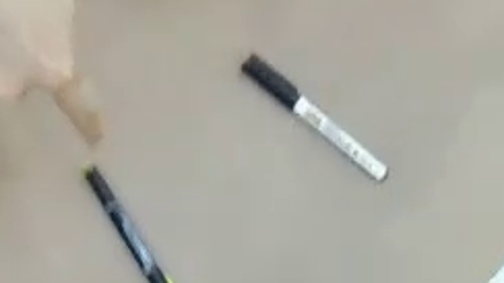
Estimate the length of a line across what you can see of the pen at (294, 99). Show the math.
True size ≈ 13.5 cm
Endpoints: (245, 59), (384, 173)
Size in pixels = √((384 - 245)² + (173 - 59)²) = 180 px
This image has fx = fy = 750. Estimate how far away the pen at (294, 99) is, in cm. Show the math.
Depth = focal length × true size / size in pixels = 750 × 13.5 / 180 = 56.2 cm
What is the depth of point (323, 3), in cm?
57.0
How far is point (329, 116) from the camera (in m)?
0.556
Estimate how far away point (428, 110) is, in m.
0.566
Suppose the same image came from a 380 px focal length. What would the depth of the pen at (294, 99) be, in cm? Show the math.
Depth = focal length × true size / size in pixels = 380 × 13.5 / 180 = 28.5 cm
